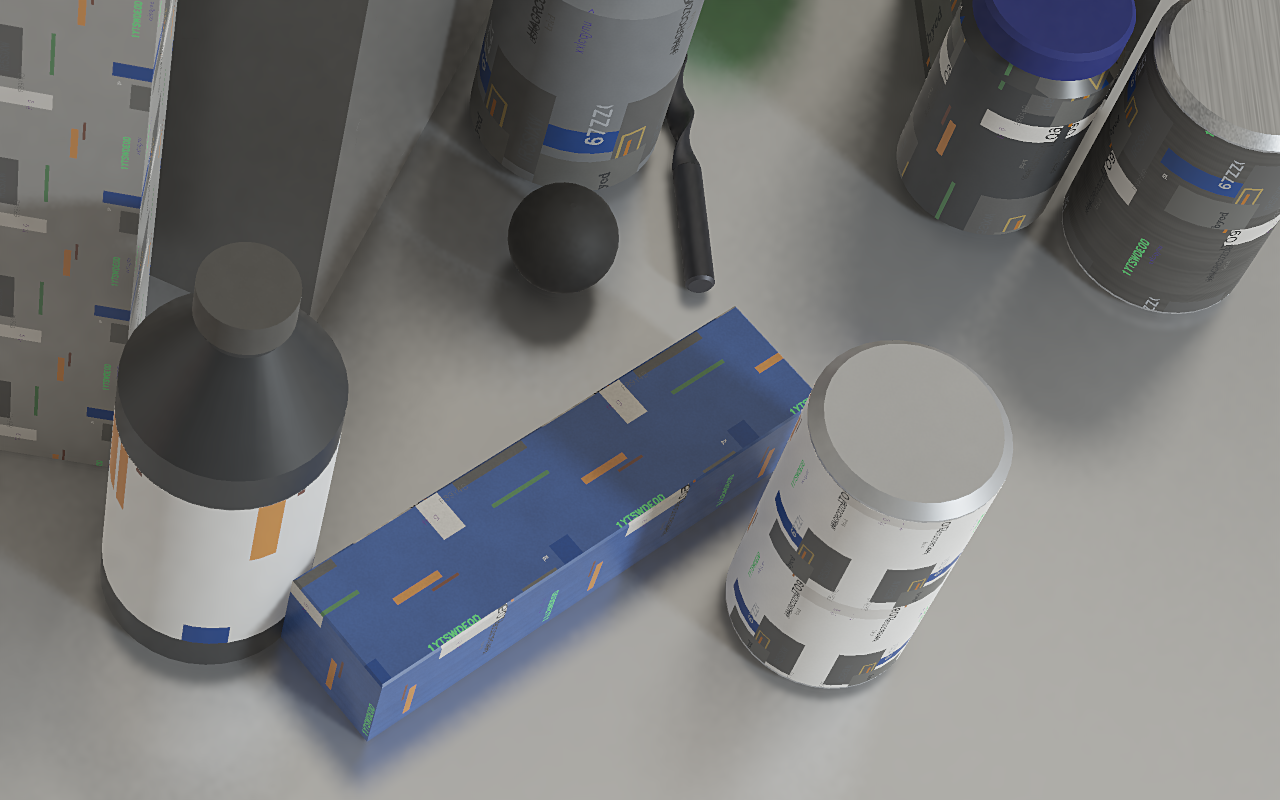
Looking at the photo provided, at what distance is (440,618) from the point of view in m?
0.904

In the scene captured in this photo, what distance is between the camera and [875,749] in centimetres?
95.6

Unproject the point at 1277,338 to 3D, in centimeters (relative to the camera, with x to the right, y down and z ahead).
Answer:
(24.3, -2.3, 108.6)

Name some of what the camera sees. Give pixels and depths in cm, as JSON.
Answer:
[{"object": "bottle", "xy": [220, 460], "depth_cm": 82.3}, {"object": "box", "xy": [543, 523], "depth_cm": 93.0}]

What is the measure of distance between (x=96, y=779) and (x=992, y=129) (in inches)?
15.43

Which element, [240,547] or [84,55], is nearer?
[84,55]

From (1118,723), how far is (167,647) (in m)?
0.325

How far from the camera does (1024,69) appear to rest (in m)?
1.002

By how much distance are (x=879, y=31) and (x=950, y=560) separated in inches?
11.82

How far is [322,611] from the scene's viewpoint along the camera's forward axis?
89.6cm

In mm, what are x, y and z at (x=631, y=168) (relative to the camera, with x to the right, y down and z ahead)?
(-3, -86, 1052)

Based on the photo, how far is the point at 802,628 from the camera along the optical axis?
931 millimetres

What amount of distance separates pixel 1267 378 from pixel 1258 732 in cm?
15.2

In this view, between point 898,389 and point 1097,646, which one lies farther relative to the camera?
point 1097,646

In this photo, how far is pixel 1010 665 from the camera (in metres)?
0.984

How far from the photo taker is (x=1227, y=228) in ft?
3.383

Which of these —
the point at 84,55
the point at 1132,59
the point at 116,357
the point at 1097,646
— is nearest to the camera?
the point at 84,55

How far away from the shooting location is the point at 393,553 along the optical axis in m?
0.913
